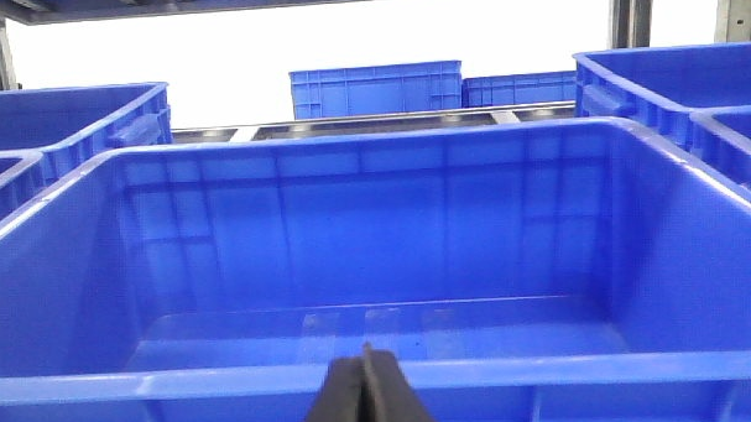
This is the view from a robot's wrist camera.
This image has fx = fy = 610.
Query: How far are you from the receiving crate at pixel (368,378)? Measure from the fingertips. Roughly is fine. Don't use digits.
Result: two centimetres
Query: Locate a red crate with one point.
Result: not in view
